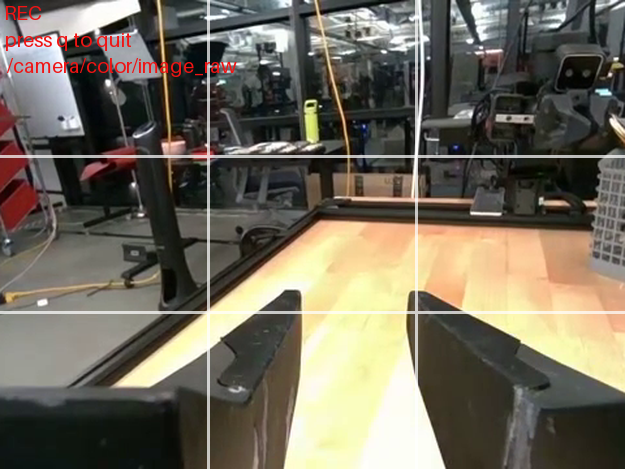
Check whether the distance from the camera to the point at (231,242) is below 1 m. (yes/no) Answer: No
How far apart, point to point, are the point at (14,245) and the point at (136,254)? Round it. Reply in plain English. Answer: About 1.3 m apart.
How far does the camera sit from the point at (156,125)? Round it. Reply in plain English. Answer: Roughly 2.2 m from the viewpoint.
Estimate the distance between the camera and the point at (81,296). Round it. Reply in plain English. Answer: Around 2.5 m.
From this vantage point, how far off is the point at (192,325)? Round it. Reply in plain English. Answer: 0.5 m, roughly.
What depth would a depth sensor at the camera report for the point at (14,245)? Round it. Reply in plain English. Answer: It's 3.6 m away.
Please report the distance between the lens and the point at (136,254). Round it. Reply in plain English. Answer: I'd estimate 3.1 m.
